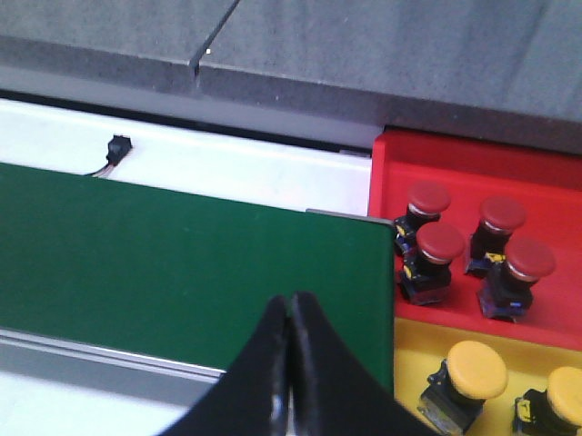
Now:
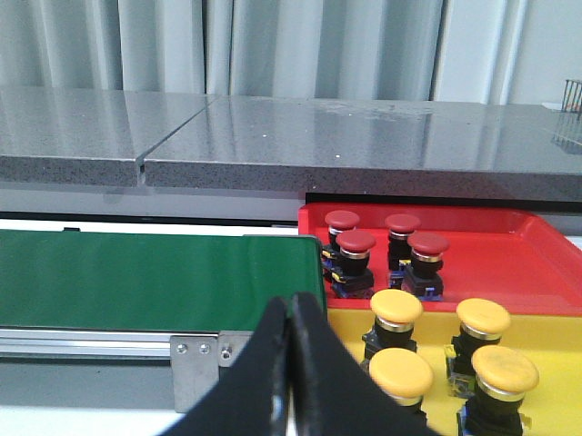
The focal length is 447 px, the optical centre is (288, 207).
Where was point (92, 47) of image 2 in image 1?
out of view
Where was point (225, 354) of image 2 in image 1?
hidden
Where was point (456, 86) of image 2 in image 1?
out of view
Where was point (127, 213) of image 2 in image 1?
[180, 116]
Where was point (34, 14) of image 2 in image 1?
out of view
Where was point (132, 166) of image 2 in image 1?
[185, 70]
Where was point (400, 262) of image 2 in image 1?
[487, 255]
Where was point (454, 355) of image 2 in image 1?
[527, 418]
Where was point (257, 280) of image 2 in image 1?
[318, 294]
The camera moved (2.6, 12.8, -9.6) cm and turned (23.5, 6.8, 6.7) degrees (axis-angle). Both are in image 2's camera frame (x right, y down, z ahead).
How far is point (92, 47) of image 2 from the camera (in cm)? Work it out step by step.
Same point in image 1: out of view, so can't triangulate
Depth ≈ 116.8 cm
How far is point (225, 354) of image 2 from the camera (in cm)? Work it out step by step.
Same point in image 1: hidden, so can't triangulate
Depth ≈ 31.0 cm
